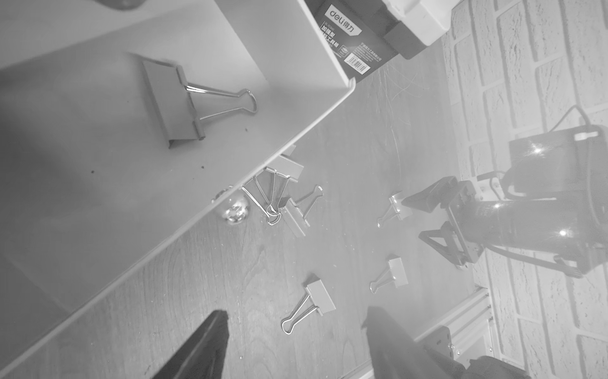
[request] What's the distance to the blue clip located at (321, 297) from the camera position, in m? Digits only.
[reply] 0.312
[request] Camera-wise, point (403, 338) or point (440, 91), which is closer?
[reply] point (403, 338)
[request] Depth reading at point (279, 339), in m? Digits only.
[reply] 0.289
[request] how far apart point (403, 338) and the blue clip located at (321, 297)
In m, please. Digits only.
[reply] 0.259
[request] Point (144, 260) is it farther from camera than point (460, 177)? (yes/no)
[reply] No
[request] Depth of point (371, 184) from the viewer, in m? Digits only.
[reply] 0.397
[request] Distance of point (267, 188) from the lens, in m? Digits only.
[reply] 0.298
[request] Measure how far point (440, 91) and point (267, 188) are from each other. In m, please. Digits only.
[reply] 0.545
